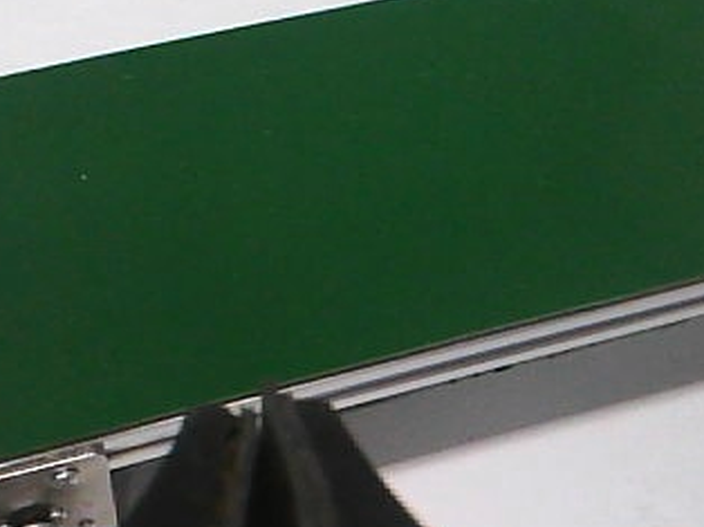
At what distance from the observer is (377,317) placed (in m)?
0.337

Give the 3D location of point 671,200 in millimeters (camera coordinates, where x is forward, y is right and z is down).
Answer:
(372, 103, -21)

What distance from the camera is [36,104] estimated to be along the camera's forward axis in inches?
14.95

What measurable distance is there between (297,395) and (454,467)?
0.089 meters

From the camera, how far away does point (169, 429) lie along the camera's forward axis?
0.313 m

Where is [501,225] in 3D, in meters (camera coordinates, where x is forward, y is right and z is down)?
(0.362, 0.048, -0.012)

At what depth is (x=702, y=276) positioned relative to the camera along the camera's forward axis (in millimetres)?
355

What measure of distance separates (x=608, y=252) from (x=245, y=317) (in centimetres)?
11.7

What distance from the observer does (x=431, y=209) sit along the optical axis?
36.4cm

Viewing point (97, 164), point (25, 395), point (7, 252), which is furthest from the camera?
point (97, 164)

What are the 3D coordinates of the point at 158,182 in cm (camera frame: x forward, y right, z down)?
(36.4, -6.5, -2.7)

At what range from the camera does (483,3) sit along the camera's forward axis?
42.6 cm

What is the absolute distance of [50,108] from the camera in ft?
1.245

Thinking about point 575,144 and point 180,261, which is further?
point 575,144

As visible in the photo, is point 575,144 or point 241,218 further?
point 575,144

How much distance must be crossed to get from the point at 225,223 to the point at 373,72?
86 millimetres

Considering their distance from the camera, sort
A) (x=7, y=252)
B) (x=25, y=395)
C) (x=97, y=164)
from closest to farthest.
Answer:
(x=25, y=395), (x=7, y=252), (x=97, y=164)

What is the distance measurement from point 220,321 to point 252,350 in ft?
0.047

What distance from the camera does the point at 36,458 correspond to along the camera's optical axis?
30.3 centimetres

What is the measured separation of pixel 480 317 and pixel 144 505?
0.839 feet

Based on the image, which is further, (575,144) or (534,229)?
(575,144)

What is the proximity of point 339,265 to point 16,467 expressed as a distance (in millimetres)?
115

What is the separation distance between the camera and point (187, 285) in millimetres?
340
